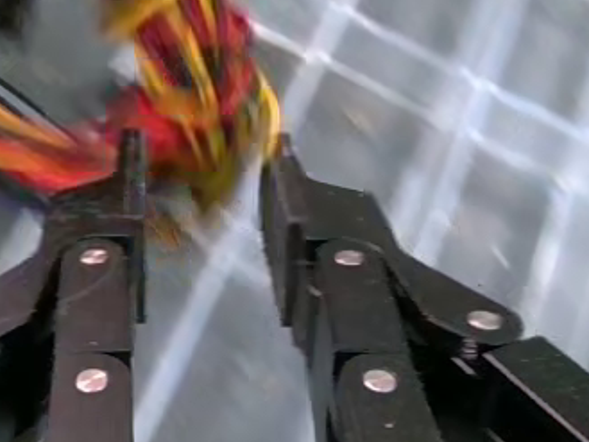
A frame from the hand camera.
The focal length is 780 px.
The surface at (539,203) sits 300 mm from the camera.
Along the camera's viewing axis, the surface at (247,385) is 253 mm out.
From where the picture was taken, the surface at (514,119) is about 308 mm away.
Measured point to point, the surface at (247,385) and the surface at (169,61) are 123 mm apart.
